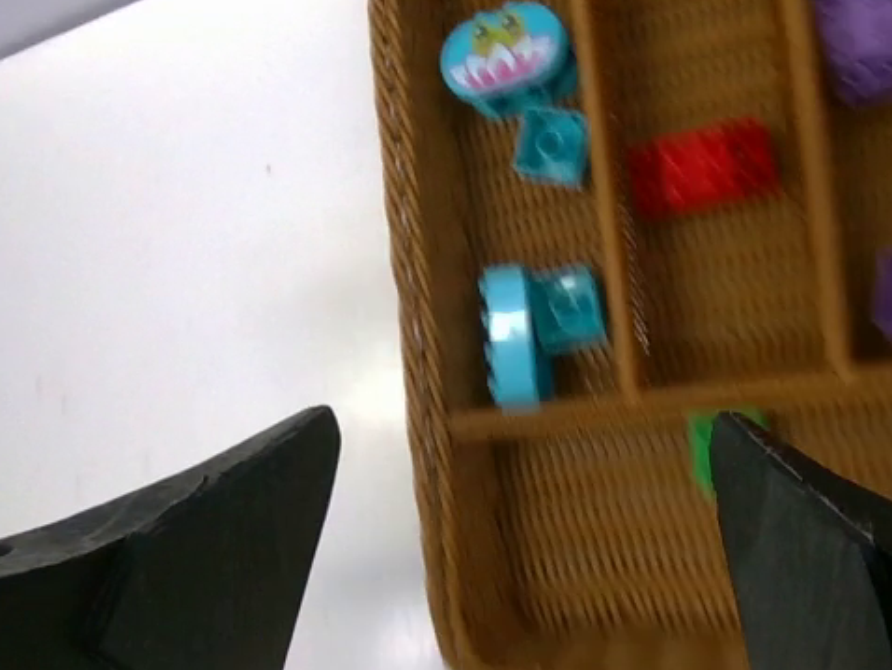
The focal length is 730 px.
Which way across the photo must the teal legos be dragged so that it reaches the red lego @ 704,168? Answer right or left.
right

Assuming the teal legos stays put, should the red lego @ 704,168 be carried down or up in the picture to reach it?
down

